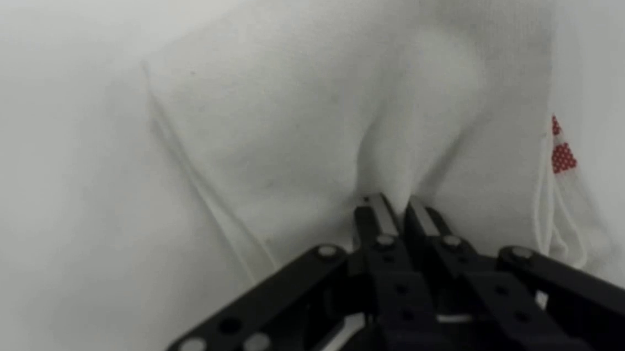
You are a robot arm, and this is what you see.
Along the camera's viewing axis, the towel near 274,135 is 164 millimetres out.
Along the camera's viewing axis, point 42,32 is 180 millimetres out.
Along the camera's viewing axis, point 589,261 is 176 millimetres out.
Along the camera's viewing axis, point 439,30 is 154 millimetres out.
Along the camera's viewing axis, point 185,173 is 181 millimetres out.
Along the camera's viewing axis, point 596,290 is 104 millimetres out.
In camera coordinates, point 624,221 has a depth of 175 millimetres.
